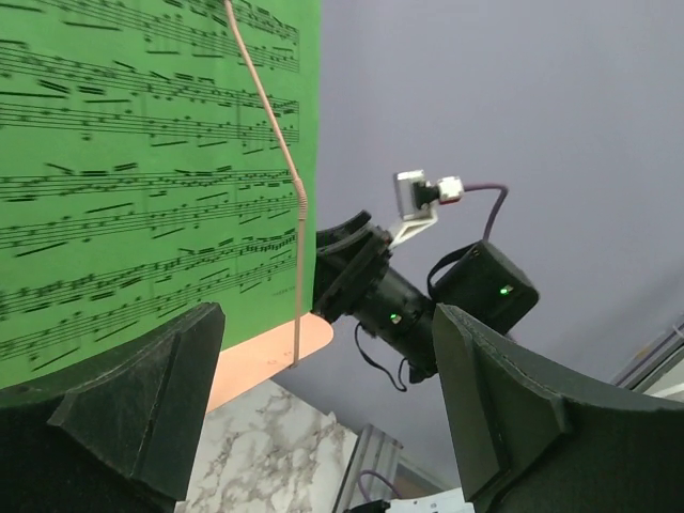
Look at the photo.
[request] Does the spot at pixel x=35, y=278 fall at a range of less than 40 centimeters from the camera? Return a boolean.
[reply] true
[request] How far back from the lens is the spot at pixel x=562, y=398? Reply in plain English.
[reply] The spot at pixel x=562, y=398 sits 6.6 centimeters from the camera.
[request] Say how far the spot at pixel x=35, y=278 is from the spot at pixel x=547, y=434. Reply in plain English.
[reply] The distance separating the spot at pixel x=35, y=278 and the spot at pixel x=547, y=434 is roughly 16.7 centimeters.
